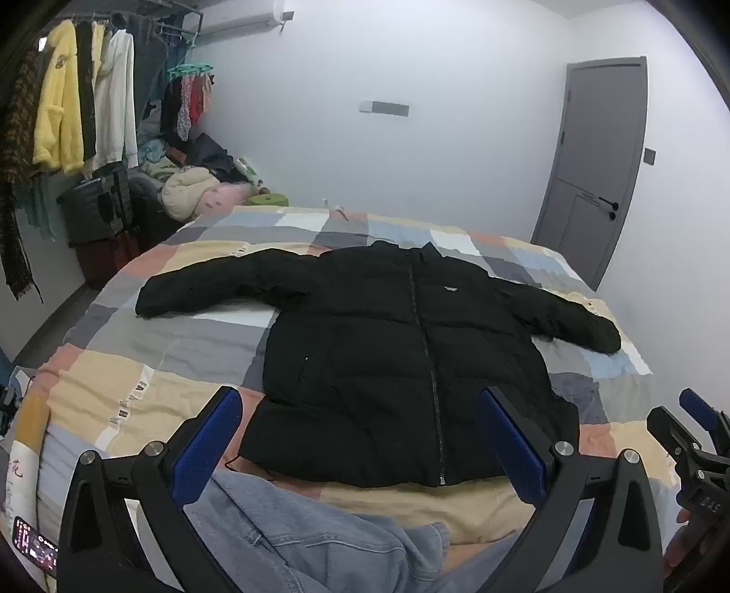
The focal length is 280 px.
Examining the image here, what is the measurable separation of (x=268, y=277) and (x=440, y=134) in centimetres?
178.5

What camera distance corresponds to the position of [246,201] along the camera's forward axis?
178.3 cm

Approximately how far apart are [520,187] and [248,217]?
199.5cm

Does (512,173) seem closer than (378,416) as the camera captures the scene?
No

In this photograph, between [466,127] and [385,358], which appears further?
[466,127]

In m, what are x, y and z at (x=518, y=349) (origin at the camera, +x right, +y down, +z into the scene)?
(0.348, 0.096, 0.537)

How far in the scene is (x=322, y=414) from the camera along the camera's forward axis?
0.372 meters

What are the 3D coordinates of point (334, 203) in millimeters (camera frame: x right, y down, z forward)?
(-187, -787, 2070)

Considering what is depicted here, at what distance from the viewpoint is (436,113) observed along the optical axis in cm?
160.3

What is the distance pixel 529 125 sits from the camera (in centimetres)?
151.6

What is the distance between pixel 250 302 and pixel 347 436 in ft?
1.336

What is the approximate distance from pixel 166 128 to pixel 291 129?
3.073 ft

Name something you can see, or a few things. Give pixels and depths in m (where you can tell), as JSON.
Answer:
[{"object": "patchwork bed cover", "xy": [151, 383], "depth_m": 0.408}, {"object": "light denim garment", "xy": [283, 538], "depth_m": 0.195}, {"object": "clothes rack", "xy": [179, 30]}]

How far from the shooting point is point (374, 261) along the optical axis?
2.468 ft

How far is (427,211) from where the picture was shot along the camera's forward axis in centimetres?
205.8

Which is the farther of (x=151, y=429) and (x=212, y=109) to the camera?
(x=212, y=109)

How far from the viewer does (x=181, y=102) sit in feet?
3.858

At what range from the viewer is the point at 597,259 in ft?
4.110
